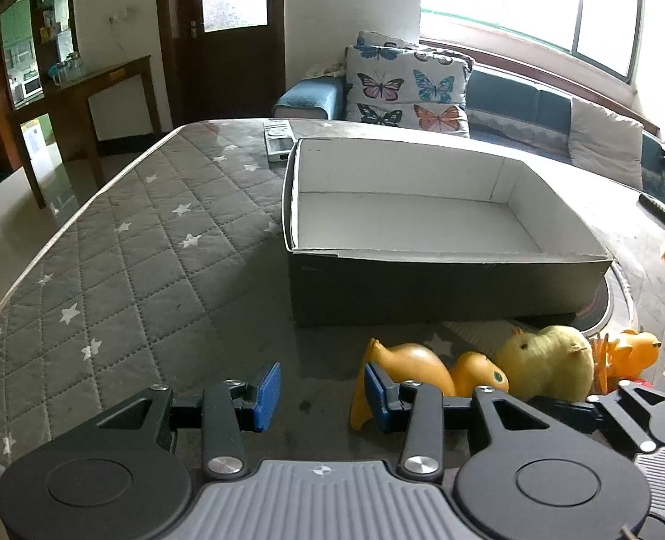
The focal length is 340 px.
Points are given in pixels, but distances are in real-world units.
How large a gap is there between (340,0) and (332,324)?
6.425ft

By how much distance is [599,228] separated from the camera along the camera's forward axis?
0.386m

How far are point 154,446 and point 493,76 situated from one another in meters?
2.043

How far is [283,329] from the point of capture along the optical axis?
24.6 cm

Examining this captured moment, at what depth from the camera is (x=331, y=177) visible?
1.184 feet

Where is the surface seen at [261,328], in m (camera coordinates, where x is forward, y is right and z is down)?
(0.246, -0.053, 0.043)

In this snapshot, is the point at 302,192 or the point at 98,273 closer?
the point at 98,273

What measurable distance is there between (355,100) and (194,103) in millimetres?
1303

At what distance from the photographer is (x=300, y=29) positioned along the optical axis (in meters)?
1.574

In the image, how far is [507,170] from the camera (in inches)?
14.22

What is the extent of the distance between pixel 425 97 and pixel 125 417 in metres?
1.681

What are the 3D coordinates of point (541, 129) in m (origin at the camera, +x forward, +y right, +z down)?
(1.562, 1.219, -0.837)

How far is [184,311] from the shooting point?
0.254 metres

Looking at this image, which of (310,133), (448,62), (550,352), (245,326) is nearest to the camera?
(550,352)

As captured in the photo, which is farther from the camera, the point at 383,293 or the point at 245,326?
the point at 245,326

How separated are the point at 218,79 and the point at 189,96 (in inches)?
10.19

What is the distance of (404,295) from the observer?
0.225 m

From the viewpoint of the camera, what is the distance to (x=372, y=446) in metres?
0.182

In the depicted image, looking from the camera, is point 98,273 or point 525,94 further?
point 525,94

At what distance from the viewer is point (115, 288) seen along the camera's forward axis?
10.62 inches

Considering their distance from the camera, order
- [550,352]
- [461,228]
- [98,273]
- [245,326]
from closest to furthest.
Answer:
[550,352] → [245,326] → [98,273] → [461,228]

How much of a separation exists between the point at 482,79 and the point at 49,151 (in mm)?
4010

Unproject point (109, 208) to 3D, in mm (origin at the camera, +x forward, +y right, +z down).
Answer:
(378, -301, -88)
